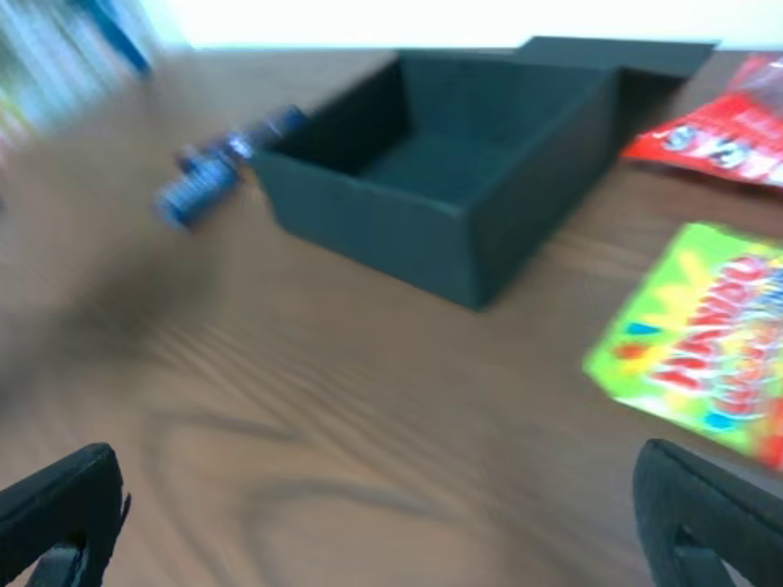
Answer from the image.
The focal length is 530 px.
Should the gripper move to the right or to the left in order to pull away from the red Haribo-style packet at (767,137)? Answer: Left.
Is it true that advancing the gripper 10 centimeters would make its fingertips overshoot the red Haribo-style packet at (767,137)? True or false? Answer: False.
